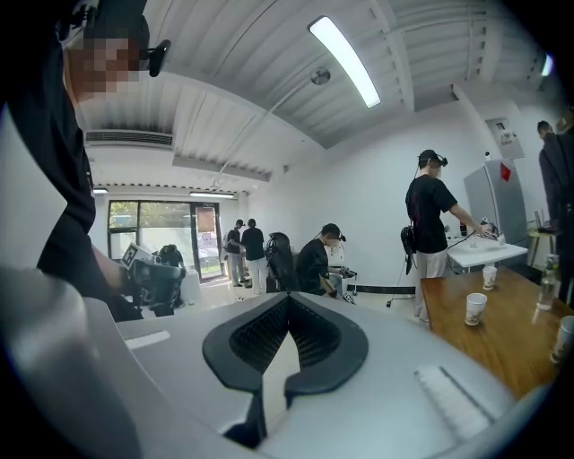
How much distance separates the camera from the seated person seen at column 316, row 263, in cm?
About 127.9 cm.
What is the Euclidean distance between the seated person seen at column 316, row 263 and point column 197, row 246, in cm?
About 390.6 cm.
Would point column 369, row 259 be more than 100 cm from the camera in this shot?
Yes.
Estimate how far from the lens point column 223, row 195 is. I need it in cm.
About 336.4 cm.
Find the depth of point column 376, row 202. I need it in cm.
About 185.1 cm.
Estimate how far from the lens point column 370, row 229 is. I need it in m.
About 1.924 m.
